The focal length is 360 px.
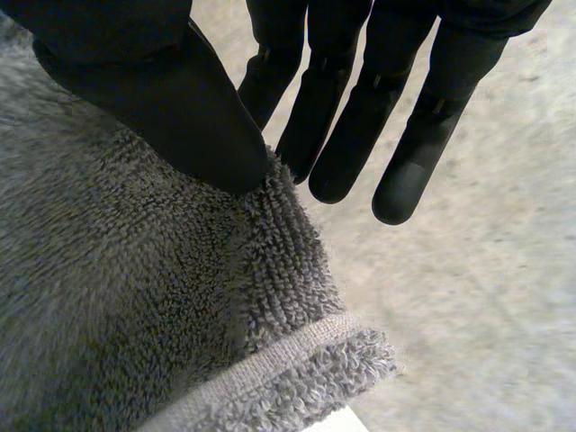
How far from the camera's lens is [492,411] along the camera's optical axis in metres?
0.544

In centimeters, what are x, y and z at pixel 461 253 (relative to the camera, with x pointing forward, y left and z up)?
(56.5, -28.3, -6.5)

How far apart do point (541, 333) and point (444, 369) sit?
0.499ft

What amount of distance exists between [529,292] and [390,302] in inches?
8.15

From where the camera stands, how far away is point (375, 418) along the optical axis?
59.7cm

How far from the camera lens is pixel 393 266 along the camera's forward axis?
0.598m

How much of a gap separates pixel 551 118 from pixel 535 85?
5.6cm

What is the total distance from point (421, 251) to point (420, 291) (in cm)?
6.5

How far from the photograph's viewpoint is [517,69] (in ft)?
1.800

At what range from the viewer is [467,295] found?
1.839 feet

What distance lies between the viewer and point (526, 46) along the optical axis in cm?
54.6

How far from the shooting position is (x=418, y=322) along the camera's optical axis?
0.582 m

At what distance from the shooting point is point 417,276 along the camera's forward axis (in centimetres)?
58.6

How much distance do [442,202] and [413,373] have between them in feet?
0.943

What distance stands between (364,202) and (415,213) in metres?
0.085

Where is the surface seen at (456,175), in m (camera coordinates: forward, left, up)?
(0.572, -0.278, 0.060)

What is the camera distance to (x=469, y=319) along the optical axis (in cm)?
55.9

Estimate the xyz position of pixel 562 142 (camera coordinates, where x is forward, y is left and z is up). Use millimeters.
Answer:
(527, -417, 106)
